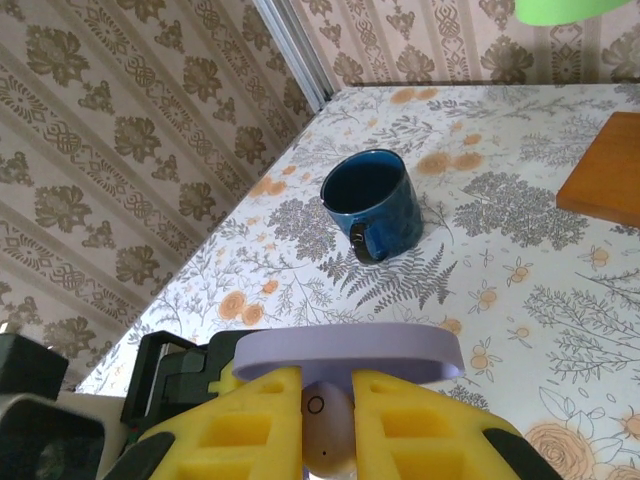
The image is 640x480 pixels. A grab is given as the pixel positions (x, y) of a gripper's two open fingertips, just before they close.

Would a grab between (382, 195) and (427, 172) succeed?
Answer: Yes

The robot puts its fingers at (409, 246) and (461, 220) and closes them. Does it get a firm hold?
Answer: No

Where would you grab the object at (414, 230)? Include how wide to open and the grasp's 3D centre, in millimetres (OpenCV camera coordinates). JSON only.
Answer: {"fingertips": [[341, 239], [422, 193]], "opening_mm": 90, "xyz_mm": [58, -22, 384]}

